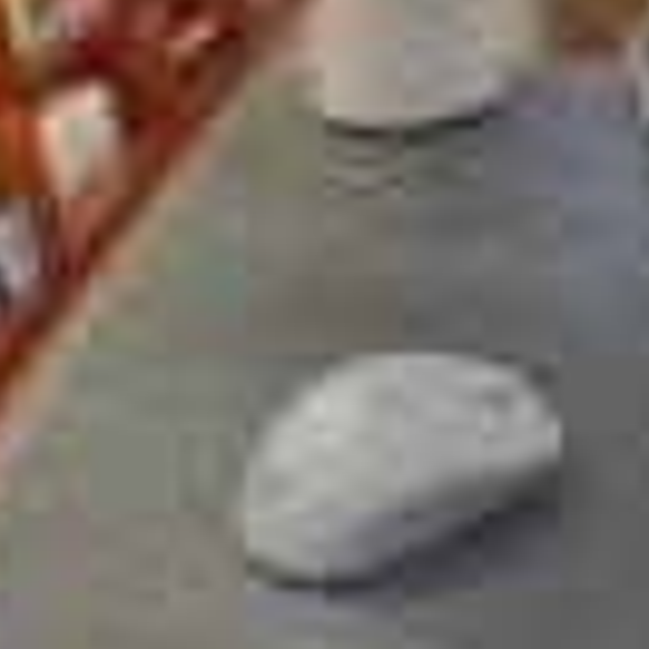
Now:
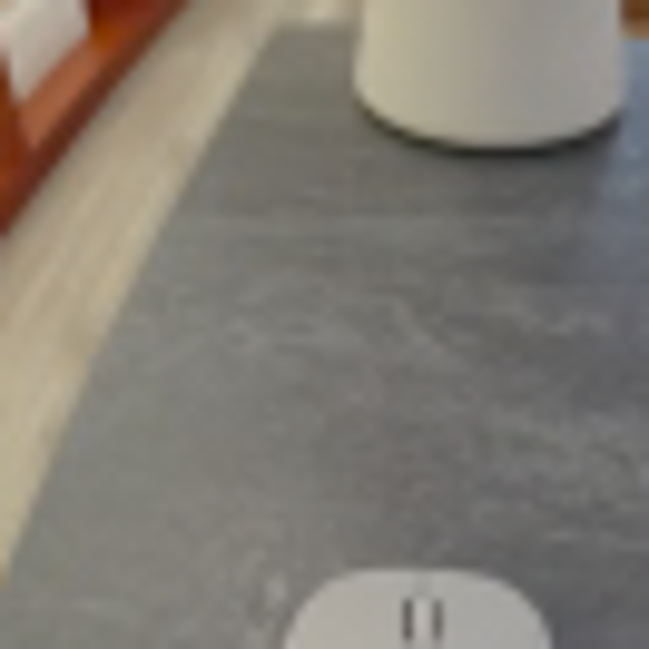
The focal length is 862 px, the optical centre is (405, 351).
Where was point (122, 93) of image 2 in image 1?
[155, 199]
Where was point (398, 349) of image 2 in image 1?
[332, 227]
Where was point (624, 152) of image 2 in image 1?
[502, 122]
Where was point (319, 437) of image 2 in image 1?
[280, 269]
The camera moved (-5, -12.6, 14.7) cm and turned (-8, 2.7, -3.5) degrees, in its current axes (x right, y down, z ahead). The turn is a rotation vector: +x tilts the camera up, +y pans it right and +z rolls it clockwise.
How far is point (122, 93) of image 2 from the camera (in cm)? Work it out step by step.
In image 1: (155, 199)
Lens distortion: too large to triangulate
Depth: about 207.7 cm
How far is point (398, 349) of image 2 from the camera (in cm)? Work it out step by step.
In image 1: (332, 227)
Lens distortion: small
With the camera's turn undone = (332, 227) rotated by (8, -2.7, 3.5) degrees = (300, 94)
Disparity in y = 94 - 349 = -255 px
Pixels from centre = 94 - 351 = -257 px
Depth = (focal length * move down - pixels from centre * move ahead) / disparity = (862 * (-12.6) - (-257) * 14.7) / (-255) = (-10861.2 - (-3777.9)) / (-255) = -7083.3 / (-255) = 27.8 cm
